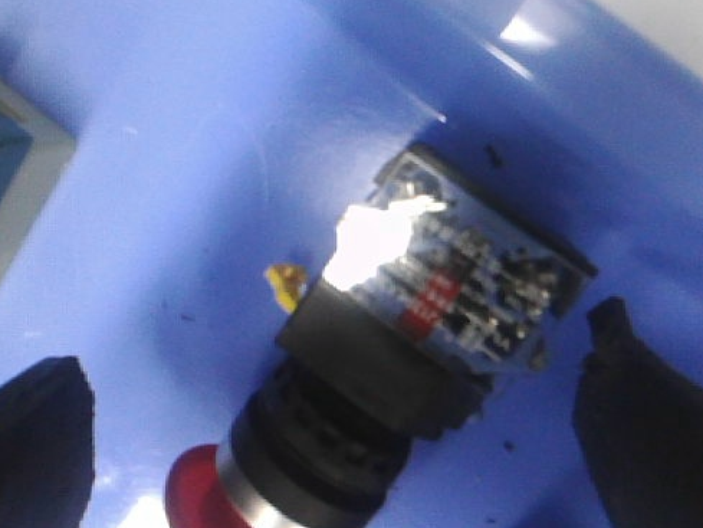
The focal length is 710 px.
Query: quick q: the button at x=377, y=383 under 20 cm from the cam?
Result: yes
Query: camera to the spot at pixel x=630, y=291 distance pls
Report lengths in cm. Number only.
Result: 12.2
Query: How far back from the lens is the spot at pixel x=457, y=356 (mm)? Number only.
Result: 102
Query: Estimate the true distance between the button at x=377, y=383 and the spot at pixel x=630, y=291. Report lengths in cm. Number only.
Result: 4.8
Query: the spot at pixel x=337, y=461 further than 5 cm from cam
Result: yes
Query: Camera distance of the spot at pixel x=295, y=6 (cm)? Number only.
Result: 12.1
